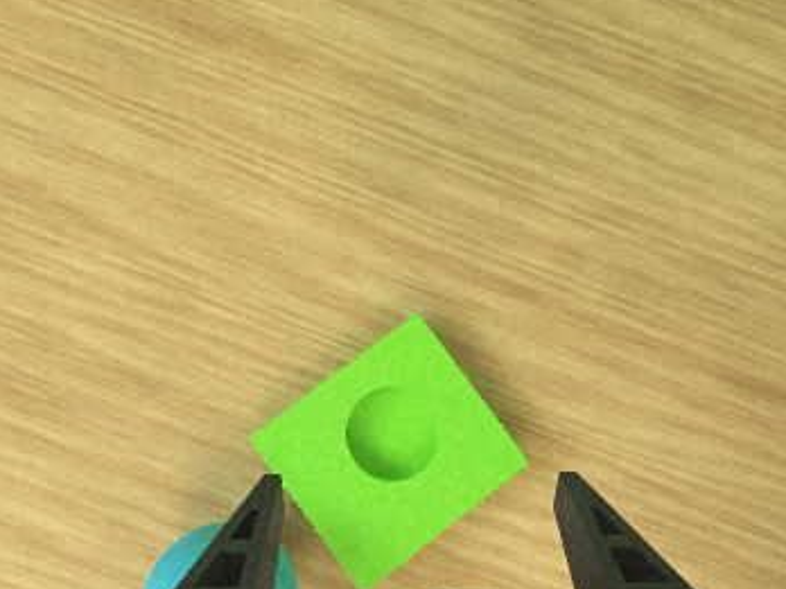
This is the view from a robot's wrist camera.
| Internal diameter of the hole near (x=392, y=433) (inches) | 1.5 |
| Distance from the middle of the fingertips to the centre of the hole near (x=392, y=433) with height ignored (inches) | 0.1 |
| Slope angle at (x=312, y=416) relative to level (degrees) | 0 |
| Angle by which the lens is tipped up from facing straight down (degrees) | 8 |
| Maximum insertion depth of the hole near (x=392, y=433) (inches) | 0.4 |
